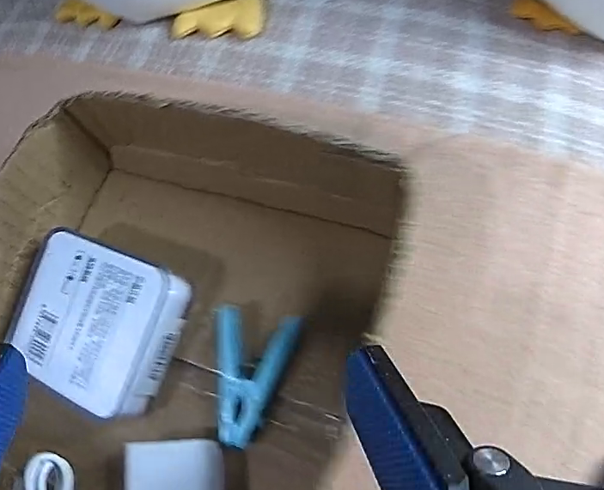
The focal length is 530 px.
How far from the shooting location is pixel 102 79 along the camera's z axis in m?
0.297

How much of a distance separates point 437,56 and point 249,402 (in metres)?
0.197

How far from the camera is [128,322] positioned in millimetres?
199

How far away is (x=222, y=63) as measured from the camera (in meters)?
0.288

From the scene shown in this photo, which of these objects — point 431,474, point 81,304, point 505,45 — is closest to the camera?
point 431,474

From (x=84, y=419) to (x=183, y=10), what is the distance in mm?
236

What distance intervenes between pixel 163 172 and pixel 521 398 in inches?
7.62

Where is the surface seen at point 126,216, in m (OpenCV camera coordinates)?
(-0.086, -0.014, 0.251)

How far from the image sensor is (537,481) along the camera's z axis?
0.075 metres

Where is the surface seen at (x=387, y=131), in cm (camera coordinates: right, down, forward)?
(4.2, -5.4, 25.1)

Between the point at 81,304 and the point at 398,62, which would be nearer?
the point at 81,304

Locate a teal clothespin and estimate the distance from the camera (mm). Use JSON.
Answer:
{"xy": [254, 381], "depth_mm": 198}

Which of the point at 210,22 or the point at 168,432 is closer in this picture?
the point at 168,432

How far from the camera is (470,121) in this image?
249mm

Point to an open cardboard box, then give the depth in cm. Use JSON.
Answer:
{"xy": [250, 165], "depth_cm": 21.9}

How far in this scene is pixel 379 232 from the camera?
22.3 centimetres

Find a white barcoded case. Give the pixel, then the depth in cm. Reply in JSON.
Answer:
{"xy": [100, 319], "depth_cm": 20.2}

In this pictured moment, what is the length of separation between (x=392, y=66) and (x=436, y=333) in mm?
140

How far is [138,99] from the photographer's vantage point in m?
0.201

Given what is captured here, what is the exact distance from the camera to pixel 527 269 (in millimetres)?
218
